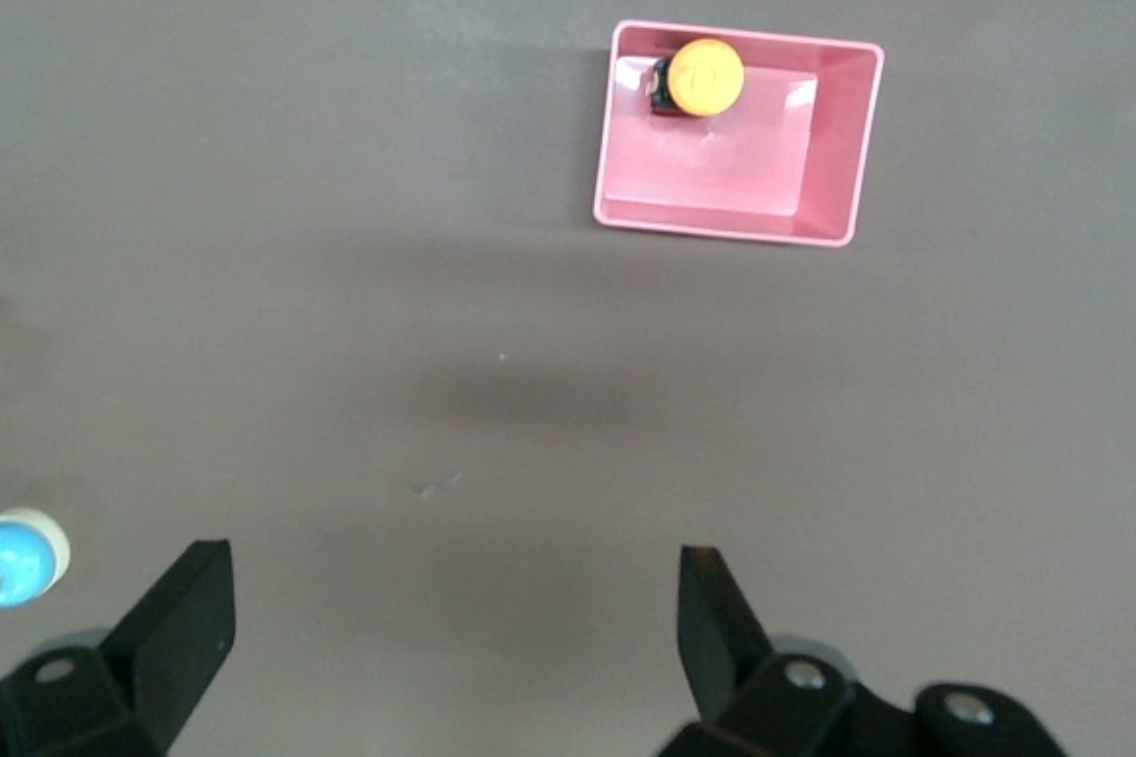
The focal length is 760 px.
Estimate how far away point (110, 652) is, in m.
0.11
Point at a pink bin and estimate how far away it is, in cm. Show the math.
Pixel: (768, 169)
Opposite edges: (605, 120), (867, 148)
Size in pixels = sqrt((867 - 605)**2 + (148 - 120)**2) = 263 px
Actual size ~ 15.1 cm
Distance from the camera = focal length * actual size / size in pixels = 760 * 15.1 / 263 = 43.6 cm
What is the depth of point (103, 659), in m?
0.11
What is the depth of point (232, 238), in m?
0.49
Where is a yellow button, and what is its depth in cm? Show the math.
Pixel: (707, 71)
Opposite edges: (668, 77), (742, 77)
Size in pixels = 742 - 668 = 74 px
Actual size ~ 3.9 cm
Distance from the camera = focal length * actual size / size in pixels = 760 * 3.9 / 74 = 40.1 cm
